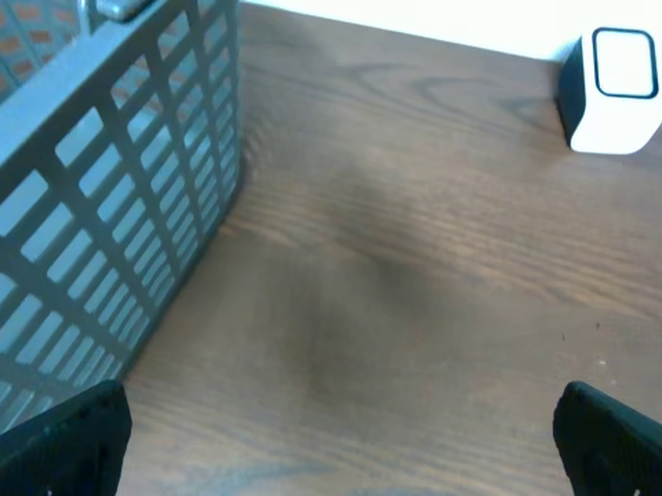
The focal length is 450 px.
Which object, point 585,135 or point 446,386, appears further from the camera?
point 585,135

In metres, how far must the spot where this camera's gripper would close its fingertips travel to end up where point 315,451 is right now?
0.285

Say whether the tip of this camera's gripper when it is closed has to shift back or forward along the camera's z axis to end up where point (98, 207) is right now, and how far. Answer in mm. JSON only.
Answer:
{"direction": "forward", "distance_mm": 119}

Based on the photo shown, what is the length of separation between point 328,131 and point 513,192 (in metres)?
0.213

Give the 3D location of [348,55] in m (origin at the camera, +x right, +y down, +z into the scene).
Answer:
(0.022, -0.242, 0.563)

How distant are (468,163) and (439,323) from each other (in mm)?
192

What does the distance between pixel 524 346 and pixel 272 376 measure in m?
0.225

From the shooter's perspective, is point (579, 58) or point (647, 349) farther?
point (579, 58)

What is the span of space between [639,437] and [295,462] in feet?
1.046

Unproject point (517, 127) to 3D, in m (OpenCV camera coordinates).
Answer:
(0.220, -0.142, 0.523)

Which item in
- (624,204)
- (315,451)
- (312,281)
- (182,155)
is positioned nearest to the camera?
(182,155)

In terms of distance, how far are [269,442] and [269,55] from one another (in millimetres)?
443

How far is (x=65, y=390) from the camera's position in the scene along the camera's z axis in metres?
0.260

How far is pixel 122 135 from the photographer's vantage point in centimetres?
20.9

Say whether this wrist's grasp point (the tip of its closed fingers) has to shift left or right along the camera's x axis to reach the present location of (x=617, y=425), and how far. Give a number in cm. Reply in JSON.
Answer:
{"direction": "right", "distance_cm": 4.7}

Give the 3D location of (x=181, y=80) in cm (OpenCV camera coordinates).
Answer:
(-8.0, -8.9, 23.9)

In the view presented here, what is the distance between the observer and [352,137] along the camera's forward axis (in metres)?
0.501

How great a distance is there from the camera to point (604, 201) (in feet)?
1.572

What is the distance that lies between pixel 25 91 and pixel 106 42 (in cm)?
3.7

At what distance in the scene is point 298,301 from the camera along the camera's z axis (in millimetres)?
407

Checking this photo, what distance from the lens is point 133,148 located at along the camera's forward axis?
22.1cm

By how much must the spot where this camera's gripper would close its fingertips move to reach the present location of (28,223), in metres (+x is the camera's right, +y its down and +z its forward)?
(-0.118, -0.043, 0.079)

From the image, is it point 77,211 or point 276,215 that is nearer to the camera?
point 77,211

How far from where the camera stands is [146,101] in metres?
0.218

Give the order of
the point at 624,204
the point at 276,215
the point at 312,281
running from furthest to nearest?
the point at 624,204
the point at 276,215
the point at 312,281

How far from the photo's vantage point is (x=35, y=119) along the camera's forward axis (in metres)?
0.156

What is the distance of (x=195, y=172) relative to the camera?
306 millimetres
